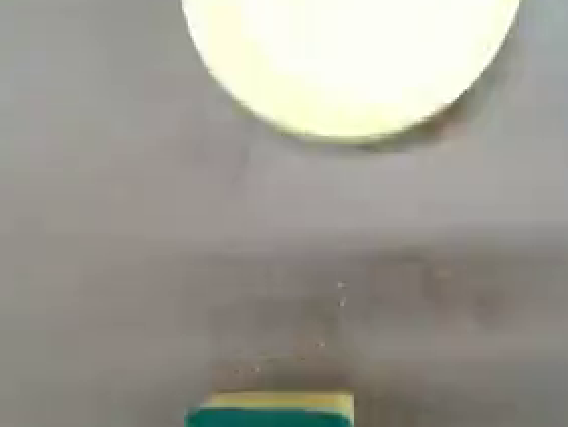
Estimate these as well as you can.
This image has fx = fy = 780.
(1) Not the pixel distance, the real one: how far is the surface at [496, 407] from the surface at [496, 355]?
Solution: approx. 2.2 cm
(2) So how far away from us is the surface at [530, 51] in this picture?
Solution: approx. 29.4 cm
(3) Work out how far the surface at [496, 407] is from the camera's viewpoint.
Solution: approx. 31.4 cm
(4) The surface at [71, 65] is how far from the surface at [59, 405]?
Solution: approx. 15.4 cm
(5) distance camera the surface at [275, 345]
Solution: approx. 33.3 cm
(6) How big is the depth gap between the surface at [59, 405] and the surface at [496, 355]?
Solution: approx. 5.0 cm
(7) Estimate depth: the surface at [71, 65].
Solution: approx. 34.0 cm
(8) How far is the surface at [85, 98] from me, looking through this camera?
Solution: approx. 34.0 cm
